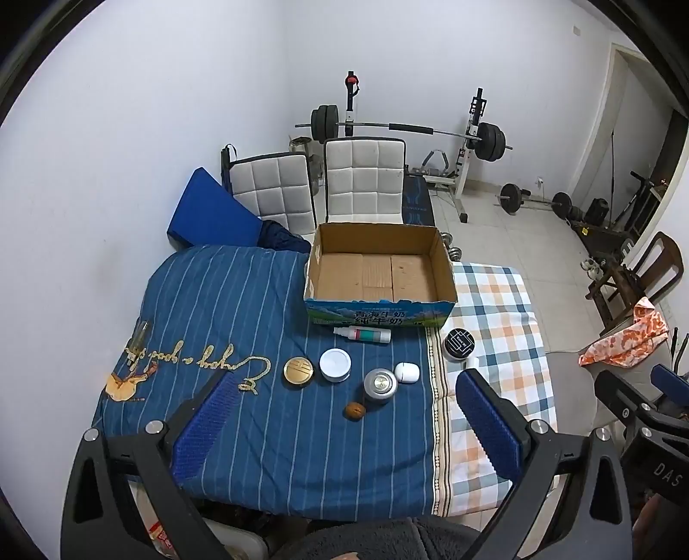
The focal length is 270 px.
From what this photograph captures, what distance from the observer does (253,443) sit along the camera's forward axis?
1.511 feet

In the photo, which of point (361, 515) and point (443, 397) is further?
point (443, 397)

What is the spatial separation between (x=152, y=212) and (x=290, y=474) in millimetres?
808

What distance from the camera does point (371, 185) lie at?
1249mm

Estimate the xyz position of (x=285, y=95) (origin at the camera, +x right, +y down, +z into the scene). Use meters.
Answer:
(-0.467, -1.518, 1.592)

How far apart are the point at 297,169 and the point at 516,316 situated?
1.006 meters

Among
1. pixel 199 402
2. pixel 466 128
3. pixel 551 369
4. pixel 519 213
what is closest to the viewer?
pixel 199 402

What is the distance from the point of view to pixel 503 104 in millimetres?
1553

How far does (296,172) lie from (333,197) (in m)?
0.277

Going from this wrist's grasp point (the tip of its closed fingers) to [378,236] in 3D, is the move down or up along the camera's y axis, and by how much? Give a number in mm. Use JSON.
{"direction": "up", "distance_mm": 189}

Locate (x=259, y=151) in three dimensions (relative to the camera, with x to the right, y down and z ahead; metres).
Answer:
(-0.519, -0.845, 1.371)

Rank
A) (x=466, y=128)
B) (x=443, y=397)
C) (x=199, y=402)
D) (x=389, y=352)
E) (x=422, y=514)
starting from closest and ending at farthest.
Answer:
(x=199, y=402) → (x=422, y=514) → (x=443, y=397) → (x=389, y=352) → (x=466, y=128)

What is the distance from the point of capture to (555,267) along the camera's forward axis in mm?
1717

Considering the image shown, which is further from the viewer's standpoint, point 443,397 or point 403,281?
point 403,281

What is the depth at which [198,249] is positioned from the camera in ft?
2.466

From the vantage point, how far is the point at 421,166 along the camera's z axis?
2.135 m

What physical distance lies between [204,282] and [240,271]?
11.2cm

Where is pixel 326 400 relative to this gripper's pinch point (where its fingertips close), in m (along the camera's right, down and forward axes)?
(-0.041, 0.194, 0.395)

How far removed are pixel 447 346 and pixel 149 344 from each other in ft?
2.529

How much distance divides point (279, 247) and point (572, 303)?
6.921ft

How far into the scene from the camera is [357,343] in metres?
0.604

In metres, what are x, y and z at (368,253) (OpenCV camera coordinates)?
(0.067, -0.112, 0.767)

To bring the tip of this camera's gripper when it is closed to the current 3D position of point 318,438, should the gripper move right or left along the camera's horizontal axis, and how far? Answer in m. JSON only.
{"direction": "left", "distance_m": 0.055}

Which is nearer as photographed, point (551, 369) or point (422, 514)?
point (422, 514)

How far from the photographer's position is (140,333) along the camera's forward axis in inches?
22.71

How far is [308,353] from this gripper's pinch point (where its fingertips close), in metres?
0.479

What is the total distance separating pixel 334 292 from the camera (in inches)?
27.05
